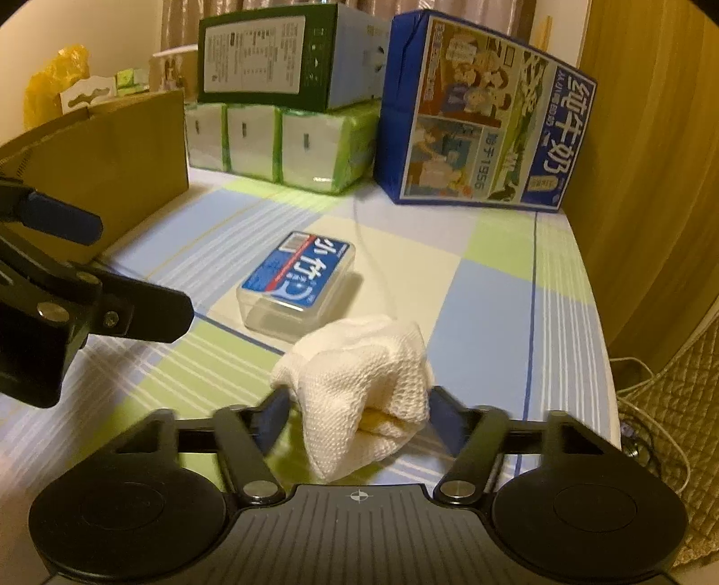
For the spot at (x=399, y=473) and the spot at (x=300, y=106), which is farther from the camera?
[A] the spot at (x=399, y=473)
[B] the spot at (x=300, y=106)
[B]
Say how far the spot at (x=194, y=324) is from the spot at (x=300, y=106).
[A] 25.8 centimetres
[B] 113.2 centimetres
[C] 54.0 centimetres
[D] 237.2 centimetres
[A]
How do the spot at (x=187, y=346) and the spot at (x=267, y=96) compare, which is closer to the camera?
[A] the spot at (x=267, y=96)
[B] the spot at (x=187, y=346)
[B]
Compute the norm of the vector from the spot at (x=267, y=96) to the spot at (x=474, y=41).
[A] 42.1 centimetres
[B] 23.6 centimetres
[B]
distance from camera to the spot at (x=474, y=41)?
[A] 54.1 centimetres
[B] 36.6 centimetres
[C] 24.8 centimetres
[C]
